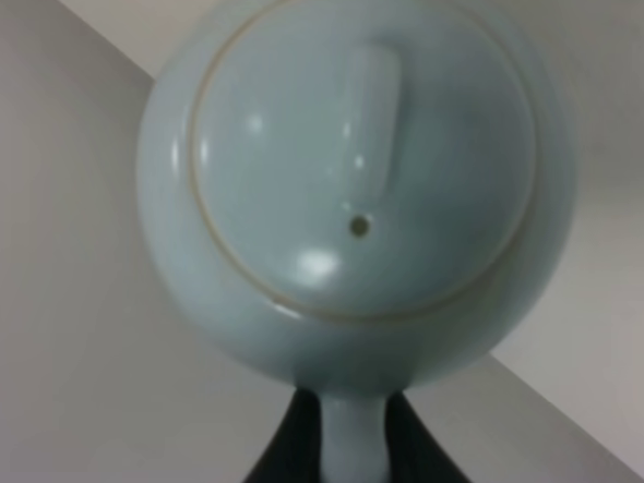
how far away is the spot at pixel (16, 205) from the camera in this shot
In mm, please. It's 383mm away.
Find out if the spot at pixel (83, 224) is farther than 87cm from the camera No
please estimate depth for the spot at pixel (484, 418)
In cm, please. I'd say 36.8cm.
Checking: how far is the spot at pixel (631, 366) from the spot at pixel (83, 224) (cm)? My estimate is 29.6cm.
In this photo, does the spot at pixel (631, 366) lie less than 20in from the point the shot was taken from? Yes
